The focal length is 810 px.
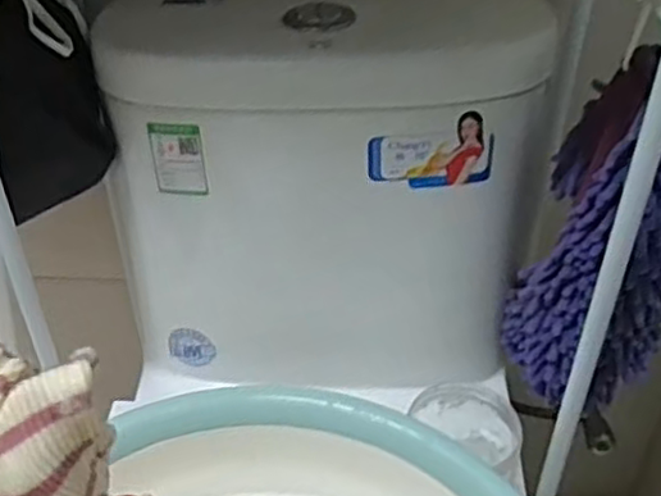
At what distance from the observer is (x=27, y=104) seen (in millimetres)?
633

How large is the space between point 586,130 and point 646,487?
63.6cm

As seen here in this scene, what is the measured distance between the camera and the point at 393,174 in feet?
2.202

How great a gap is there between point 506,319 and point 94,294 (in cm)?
46.1

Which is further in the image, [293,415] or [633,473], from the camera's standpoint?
[633,473]

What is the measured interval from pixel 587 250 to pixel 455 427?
0.173 metres

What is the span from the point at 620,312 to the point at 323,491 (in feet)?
0.895

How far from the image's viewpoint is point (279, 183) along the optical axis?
0.781m

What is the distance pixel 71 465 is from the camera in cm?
28.6

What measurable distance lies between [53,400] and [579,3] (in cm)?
61.1

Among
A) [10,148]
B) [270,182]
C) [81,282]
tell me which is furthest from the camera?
[81,282]

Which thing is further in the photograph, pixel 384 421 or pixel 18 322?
pixel 18 322

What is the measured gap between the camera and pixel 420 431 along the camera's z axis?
20.97 inches

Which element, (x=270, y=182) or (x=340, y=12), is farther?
(x=270, y=182)

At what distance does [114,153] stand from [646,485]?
83.3 centimetres

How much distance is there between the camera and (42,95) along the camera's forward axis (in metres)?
0.636

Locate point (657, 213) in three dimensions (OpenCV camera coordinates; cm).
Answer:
(24.2, -2.5, 62.9)

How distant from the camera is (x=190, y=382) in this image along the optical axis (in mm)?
839

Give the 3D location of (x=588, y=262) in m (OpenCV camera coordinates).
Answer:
(0.199, 0.011, 0.651)

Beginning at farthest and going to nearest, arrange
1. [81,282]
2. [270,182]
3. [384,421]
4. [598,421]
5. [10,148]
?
[598,421] → [81,282] → [270,182] → [10,148] → [384,421]

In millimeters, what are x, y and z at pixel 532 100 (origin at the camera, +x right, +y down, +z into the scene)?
(162, -119, 682)

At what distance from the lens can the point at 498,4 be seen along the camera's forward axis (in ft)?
2.261

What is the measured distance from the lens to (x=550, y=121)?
802 mm
